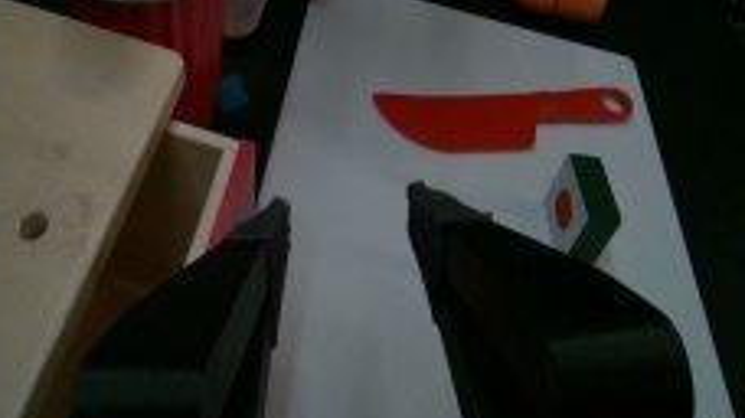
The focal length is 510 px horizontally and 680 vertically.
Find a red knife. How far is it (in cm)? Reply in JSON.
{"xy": [504, 119], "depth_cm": 35.4}
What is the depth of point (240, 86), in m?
0.34
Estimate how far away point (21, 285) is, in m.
0.15
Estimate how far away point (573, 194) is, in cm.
28.8
